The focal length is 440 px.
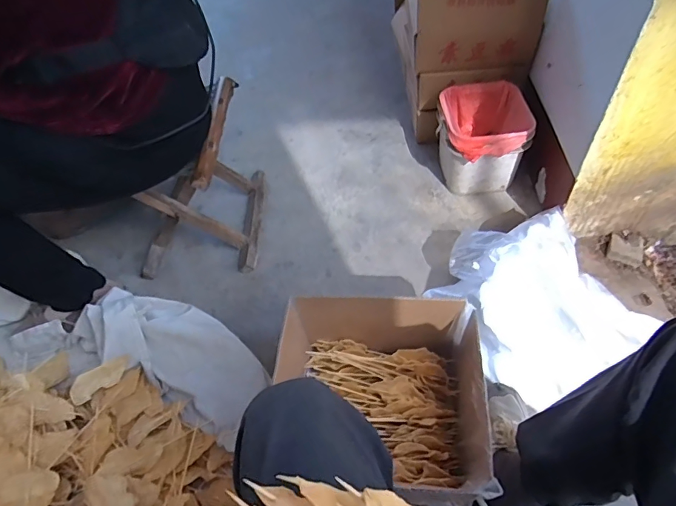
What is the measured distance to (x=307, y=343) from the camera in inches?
33.17

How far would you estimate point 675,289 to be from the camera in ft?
3.125

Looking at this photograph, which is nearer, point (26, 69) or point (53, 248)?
point (26, 69)

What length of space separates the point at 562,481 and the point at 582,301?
17.53 inches

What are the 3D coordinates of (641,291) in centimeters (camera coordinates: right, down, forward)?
(67.8, 8.7, 92.8)

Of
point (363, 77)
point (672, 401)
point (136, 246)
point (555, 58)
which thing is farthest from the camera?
point (363, 77)

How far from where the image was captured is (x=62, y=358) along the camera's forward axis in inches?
37.86

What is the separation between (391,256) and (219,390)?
0.475 meters

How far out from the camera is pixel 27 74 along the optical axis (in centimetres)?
65.2

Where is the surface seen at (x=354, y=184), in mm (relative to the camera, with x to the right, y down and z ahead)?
(51, -187, 1224)

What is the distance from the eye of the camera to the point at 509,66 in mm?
1099

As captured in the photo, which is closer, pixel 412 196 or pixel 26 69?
pixel 26 69

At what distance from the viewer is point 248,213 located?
116.1 cm

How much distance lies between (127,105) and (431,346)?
2.123 feet

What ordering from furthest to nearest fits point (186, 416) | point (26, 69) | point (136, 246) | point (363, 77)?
point (363, 77) > point (136, 246) > point (186, 416) > point (26, 69)

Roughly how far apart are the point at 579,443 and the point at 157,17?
810 mm

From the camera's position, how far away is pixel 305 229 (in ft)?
3.681

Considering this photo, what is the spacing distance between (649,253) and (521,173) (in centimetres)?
37.1

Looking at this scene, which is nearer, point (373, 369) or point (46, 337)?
point (373, 369)

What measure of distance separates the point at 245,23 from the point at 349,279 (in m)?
1.437

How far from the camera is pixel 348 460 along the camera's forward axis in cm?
40.3

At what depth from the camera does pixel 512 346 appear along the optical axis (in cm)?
85.6

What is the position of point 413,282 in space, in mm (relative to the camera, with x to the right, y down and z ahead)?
(178, 68, 1011)
